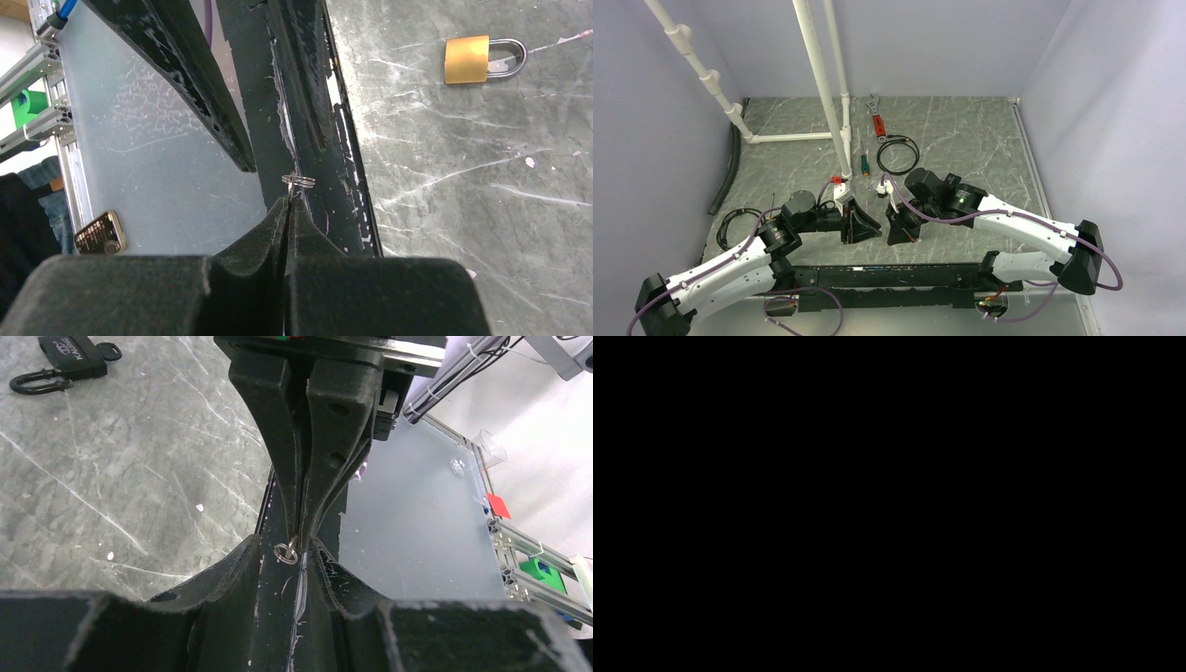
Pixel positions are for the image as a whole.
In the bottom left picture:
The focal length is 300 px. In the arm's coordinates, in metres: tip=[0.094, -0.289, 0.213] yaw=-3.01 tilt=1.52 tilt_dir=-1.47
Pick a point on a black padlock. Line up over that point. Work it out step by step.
Black padlock: at (63, 357)
Going straight down, the gripper lands at: (198, 628)
Error right in the picture ~ -0.212 m
Error up in the picture ~ 0.264 m
Picture right, in the arm's axes = (cos(yaw), sin(yaw)) = (cos(-3.01), sin(-3.01)) = (-0.991, -0.131)
Picture up, in the arm's axes = (-sin(yaw), cos(yaw)) = (0.131, -0.991)
Move = error right * picture right + error up * picture up = -0.212 * (-0.991, -0.131) + 0.264 * (0.131, -0.991) = (0.245, -0.234) m
Goal = tip + move = (0.094, -0.289) + (0.245, -0.234) = (0.339, -0.523) m
Length of the move = sqrt(0.245**2 + (-0.234)**2) = 0.339 m
Already lined up (within 0.02 m)? 0.339 >= 0.02, so no
